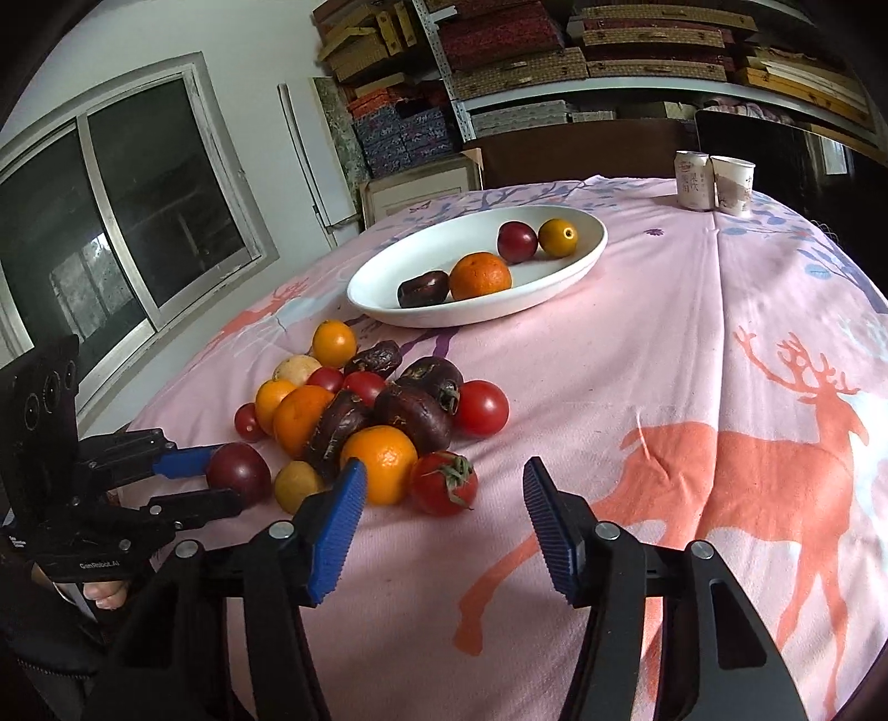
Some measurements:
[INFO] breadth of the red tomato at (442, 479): 2.7 cm
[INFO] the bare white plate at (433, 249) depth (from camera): 40.2 cm
